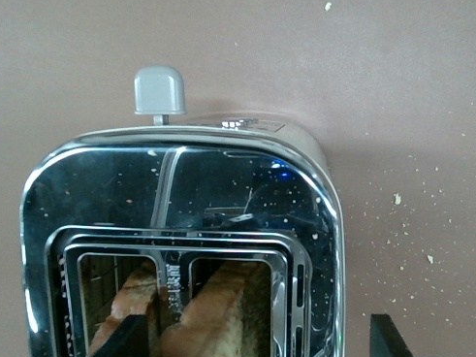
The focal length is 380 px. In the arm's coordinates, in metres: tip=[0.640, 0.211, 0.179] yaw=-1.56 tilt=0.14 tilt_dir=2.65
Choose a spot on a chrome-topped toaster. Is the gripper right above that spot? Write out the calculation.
Chrome-topped toaster: at (179, 262)
Going straight down, the gripper lands at: (266, 294)
Gap right in the image ≈ -0.036 m
Gap up in the image ≈ 0.024 m
Image right, in the arm's axes = (cos(yaw), sin(yaw)) = (cos(-1.56), sin(-1.56)) = (0.011, -1.000)
Image up, in the arm's axes = (-sin(yaw), cos(yaw)) = (1.000, 0.011)
Move = gap right * image right + gap up * image up = -0.036 * (0.011, -1.000) + 0.024 * (1.000, 0.011) = (0.024, 0.036) m
New position = tip + move = (0.640, 0.211) + (0.024, 0.036) = (0.664, 0.247) m
Distance to move = sqrt(0.024^2 + 0.036^2) = 0.043 m
Lined up (within 0.02 m)? 0.043 >= 0.02, so no
